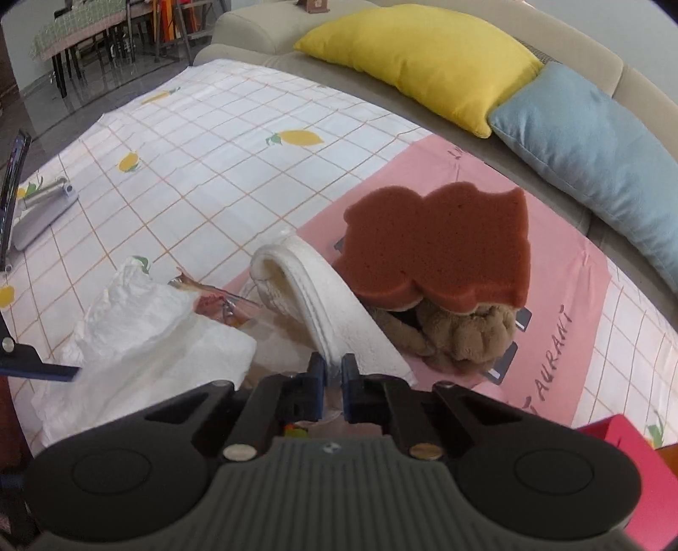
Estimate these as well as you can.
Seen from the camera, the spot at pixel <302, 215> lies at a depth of 28.4 centimetres.
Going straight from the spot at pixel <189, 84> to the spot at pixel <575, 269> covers 67.2 centimetres.
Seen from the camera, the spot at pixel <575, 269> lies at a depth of 27.6 centimetres.
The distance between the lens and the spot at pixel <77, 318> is 20.9 centimetres.
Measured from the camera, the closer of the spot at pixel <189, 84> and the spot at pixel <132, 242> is the spot at pixel <132, 242>.
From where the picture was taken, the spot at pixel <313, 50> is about 50.0 centimetres away.
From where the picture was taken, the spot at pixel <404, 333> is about 20.5 centimetres away.
